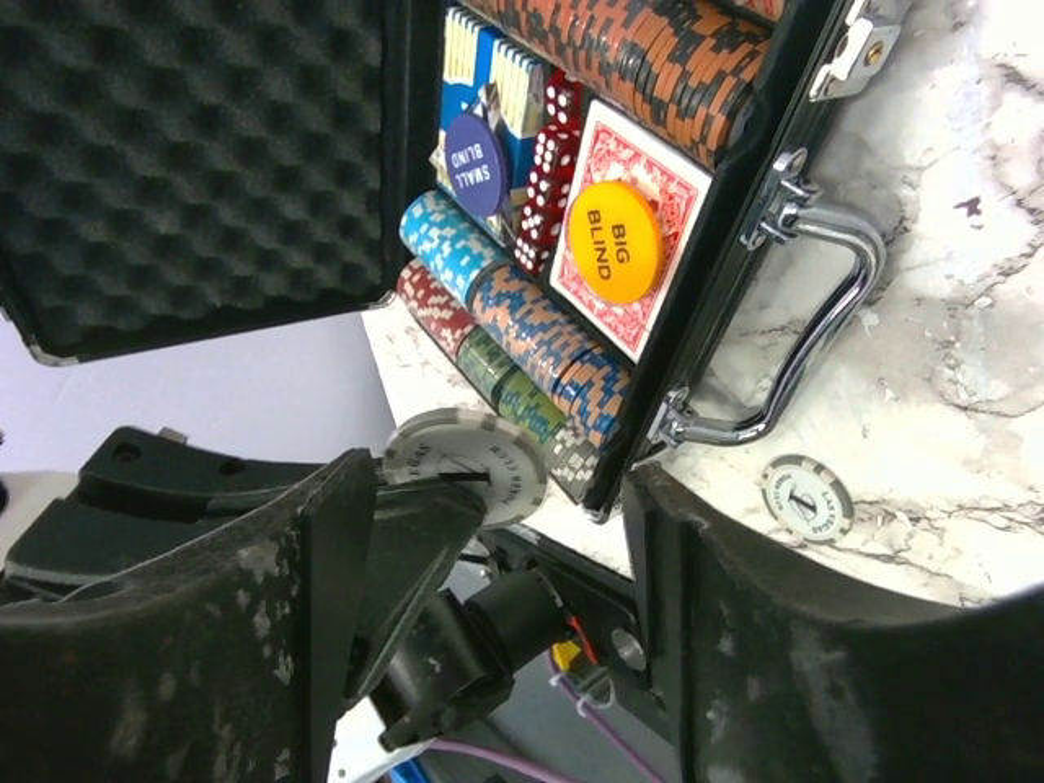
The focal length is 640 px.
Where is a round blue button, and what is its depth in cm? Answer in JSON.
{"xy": [477, 162], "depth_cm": 29.6}
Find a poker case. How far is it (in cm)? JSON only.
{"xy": [216, 162], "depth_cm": 32.7}
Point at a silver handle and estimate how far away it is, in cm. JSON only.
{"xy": [827, 224], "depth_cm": 19.2}
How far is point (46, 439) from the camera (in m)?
0.525
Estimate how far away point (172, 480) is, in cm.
18.2
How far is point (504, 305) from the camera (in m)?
0.317
